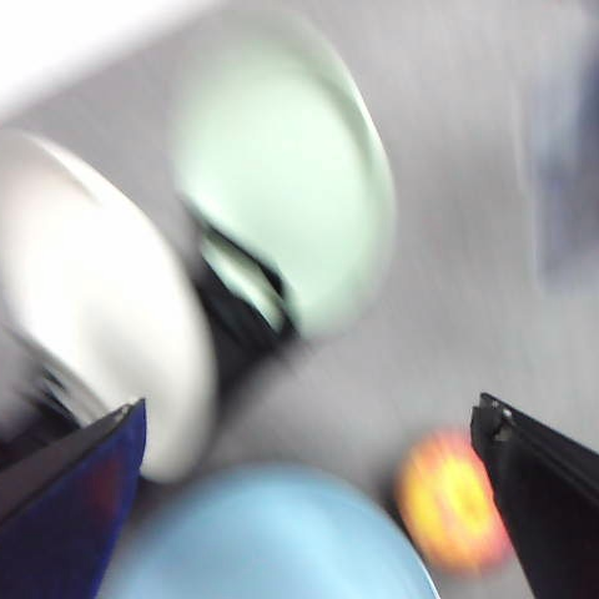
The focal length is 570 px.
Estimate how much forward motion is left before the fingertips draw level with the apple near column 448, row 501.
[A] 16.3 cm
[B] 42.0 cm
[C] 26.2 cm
A
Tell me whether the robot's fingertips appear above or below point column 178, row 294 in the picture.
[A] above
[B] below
B
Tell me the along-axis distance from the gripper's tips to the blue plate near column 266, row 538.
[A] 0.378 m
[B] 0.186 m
B
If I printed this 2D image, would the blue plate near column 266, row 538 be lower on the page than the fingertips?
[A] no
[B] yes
B
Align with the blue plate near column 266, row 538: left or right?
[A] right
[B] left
B
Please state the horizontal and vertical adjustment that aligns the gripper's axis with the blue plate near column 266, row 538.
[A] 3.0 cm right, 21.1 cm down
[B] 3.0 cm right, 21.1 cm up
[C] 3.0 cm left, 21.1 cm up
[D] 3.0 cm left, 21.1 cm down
D
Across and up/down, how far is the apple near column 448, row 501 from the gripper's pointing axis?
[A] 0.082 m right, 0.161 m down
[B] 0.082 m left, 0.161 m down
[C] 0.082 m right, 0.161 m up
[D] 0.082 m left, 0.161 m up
A
